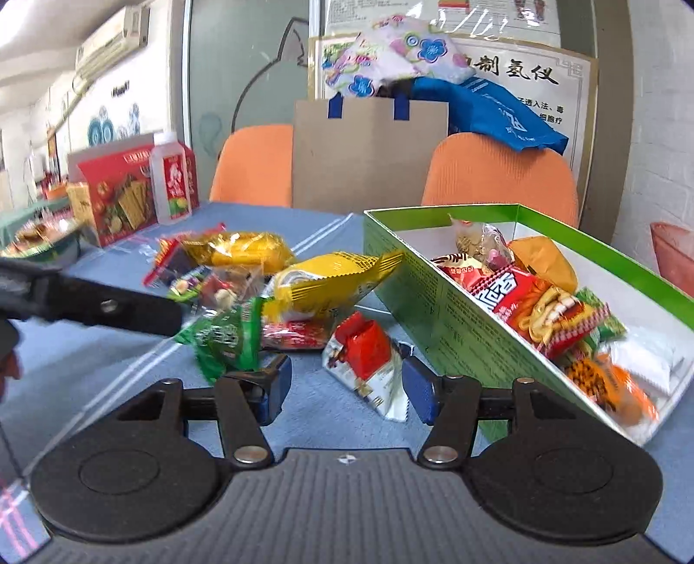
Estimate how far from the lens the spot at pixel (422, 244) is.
32.7 centimeters
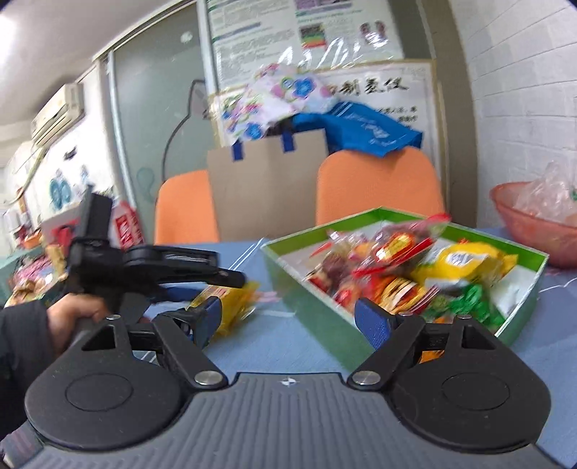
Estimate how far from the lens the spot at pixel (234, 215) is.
91.5 centimeters
